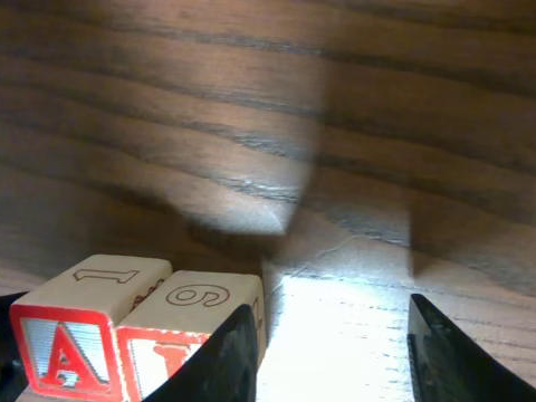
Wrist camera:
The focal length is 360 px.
Q: Please state the horizontal and vertical adjustment that aligns the gripper's axis with the cube at pixel 65,316.
A: 6.5 centimeters left, 0.6 centimeters up.
Q: What's the depth of the cube at pixel 65,316 in this frame?
A: 9.2 centimeters.
